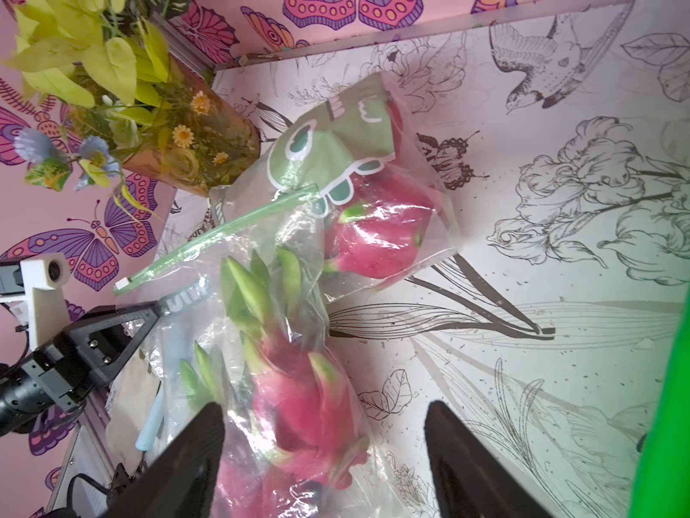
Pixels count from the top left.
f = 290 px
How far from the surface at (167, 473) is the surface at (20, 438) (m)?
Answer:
0.826m.
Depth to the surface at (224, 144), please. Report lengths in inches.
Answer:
16.4in.
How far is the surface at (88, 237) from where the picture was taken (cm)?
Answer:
54.4cm.
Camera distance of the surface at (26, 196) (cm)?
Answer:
45.9cm.
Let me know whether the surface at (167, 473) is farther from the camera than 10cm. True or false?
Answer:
False.
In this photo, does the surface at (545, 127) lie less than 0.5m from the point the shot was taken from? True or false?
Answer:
True.
